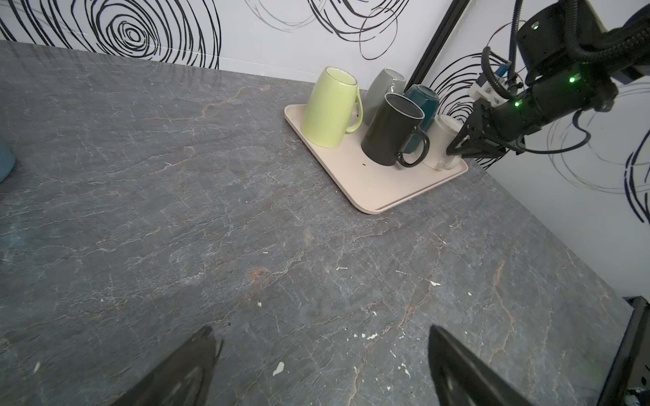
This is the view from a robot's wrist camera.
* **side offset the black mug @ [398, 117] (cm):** right: 13
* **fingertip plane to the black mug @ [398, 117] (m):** 0.34
